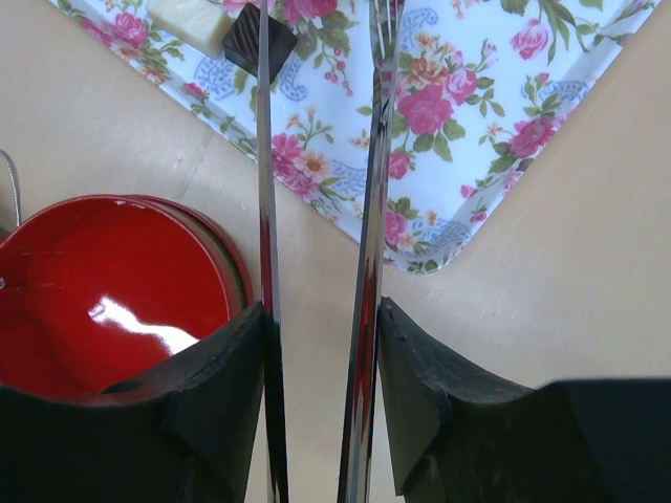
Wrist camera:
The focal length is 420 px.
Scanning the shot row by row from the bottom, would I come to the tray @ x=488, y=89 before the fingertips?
No.

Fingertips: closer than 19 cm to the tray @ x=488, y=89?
Yes.

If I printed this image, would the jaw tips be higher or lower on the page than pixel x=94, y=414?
Higher.

